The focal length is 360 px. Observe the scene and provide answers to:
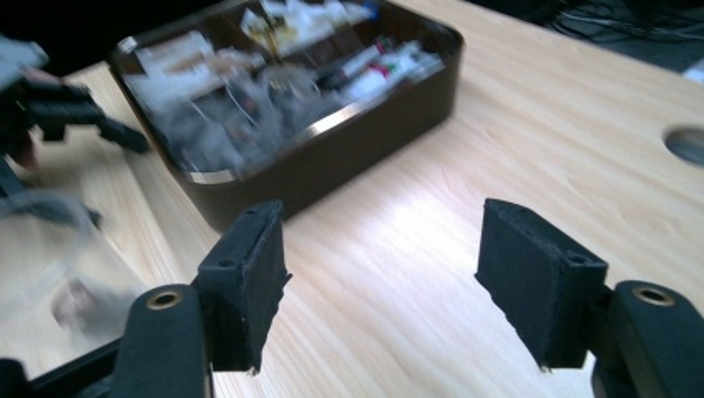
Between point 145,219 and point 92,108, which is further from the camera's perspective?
point 92,108

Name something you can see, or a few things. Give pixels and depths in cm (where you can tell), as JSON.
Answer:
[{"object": "cup", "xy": [58, 274]}, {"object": "tin", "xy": [332, 158], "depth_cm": 26.1}]

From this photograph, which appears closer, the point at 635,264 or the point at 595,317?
the point at 595,317

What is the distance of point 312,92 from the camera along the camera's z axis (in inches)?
11.15

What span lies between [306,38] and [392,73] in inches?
4.30

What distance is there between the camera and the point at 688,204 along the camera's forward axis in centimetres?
24.8

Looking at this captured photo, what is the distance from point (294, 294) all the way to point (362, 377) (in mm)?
67

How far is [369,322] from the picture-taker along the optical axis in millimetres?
219

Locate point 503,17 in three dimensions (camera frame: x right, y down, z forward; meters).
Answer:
(0.185, -0.221, 0.436)

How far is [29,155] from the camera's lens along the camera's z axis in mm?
306

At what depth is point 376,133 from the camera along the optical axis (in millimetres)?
274

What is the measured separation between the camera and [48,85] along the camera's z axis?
0.29m

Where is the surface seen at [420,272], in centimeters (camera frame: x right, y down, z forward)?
(4.5, 4.8, 23.6)

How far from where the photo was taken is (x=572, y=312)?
0.228 ft

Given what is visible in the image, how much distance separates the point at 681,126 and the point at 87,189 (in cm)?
50.8

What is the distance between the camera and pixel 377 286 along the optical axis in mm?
233

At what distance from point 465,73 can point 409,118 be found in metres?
0.13

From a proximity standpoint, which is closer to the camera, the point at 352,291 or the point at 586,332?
the point at 586,332
